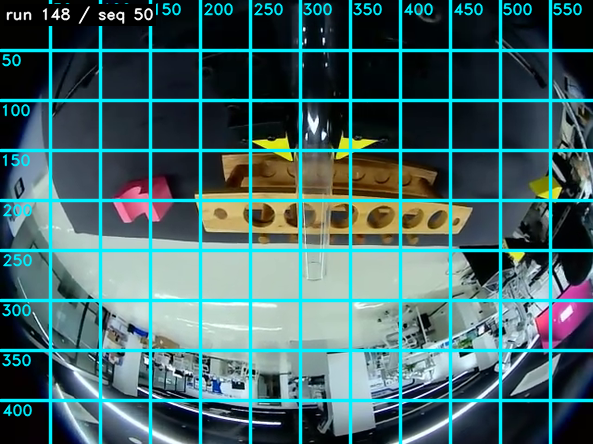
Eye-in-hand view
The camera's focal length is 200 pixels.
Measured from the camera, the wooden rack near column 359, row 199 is 5.1 inches away.
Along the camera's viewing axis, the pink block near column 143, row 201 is 6.4 inches out.
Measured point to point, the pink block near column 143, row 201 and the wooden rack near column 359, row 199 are 8.9 inches apart.
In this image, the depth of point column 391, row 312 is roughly 102.9 inches.
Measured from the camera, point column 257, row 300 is 81.8 inches away.
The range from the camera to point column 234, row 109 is 2.6 inches.
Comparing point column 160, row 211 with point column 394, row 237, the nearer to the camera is point column 160, row 211.
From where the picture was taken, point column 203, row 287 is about 74.4 inches away.
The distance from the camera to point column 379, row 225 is 5.9 inches.
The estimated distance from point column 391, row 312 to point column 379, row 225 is 119.3 inches.
